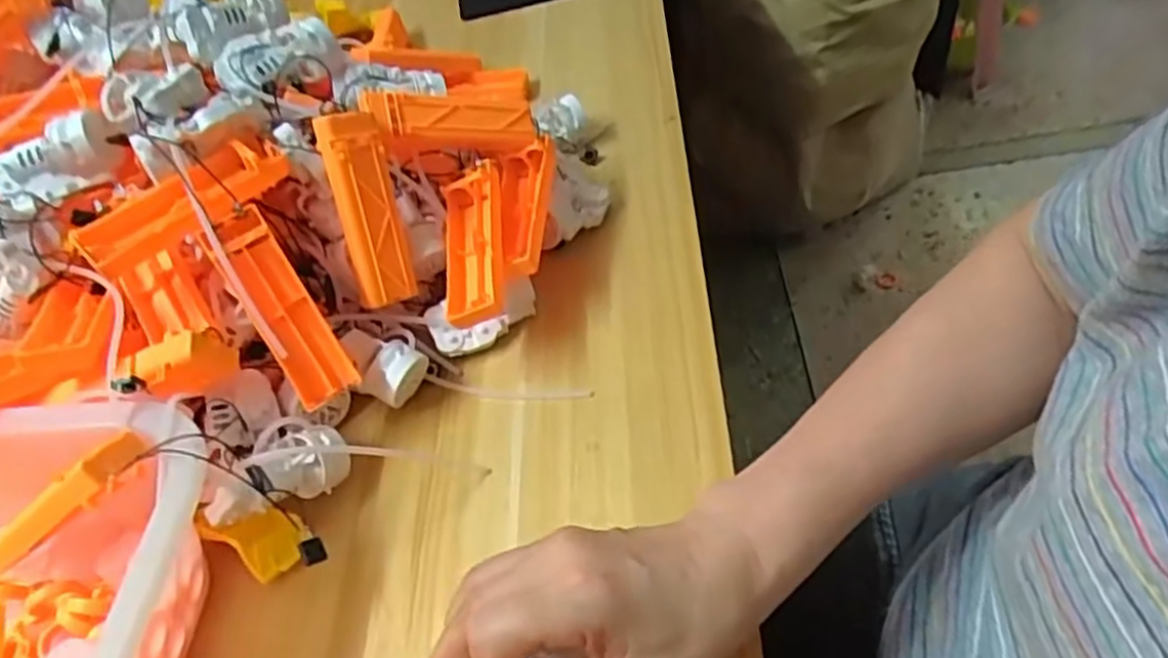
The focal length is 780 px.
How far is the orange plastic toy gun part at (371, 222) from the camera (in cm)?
44.4
